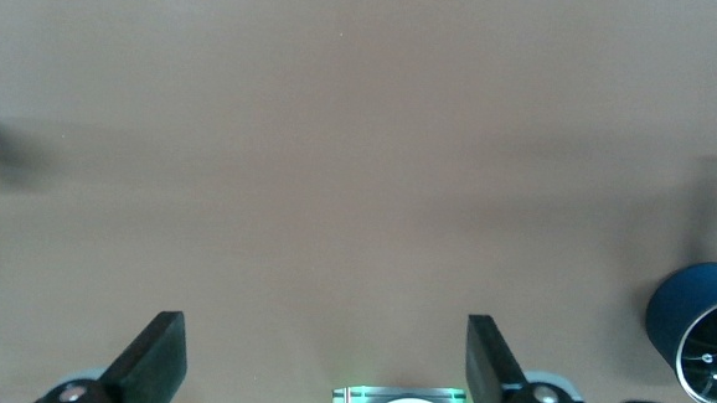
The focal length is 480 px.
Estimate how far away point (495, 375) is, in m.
0.12
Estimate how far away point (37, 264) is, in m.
0.68
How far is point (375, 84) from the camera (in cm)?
58.4
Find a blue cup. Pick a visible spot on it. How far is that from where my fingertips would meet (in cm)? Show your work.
Where the fingertips would meet: pixel (331, 326), depth ≈ 16.4 cm
Blue cup: pixel (702, 308), depth ≈ 56.3 cm
Forward = object depth - fingertip depth = 56.3 - 16.4 = 39.9 cm
Right of the fingertips ≈ 41.3 cm
Down from the fingertips ≈ 12.5 cm
Total distance = sqrt(forward^2 + right^2 + down^2) = sqrt(39.9^2 + 41.3^2 + 12.5^2) = 58.8 cm
